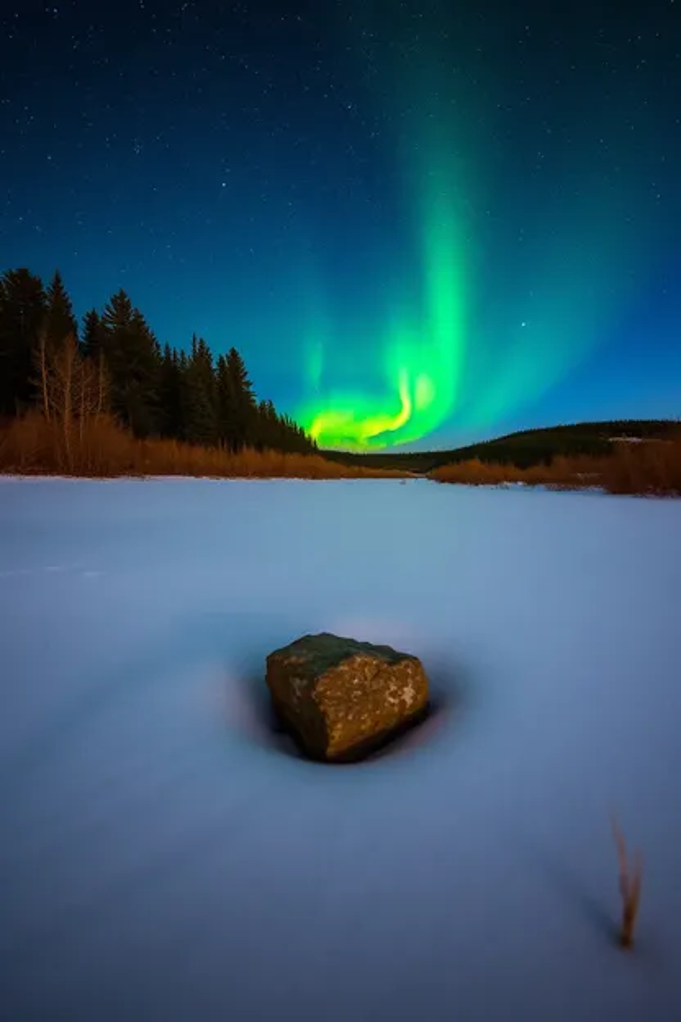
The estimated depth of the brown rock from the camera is 55 in.
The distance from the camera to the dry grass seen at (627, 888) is 36 in.
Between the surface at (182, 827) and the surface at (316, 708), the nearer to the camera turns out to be the surface at (182, 827).
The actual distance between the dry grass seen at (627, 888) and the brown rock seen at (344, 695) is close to 27 in.
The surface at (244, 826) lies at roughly 44 in from the camera.
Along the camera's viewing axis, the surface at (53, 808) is 45 in out.
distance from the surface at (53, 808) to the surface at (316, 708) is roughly 24 in
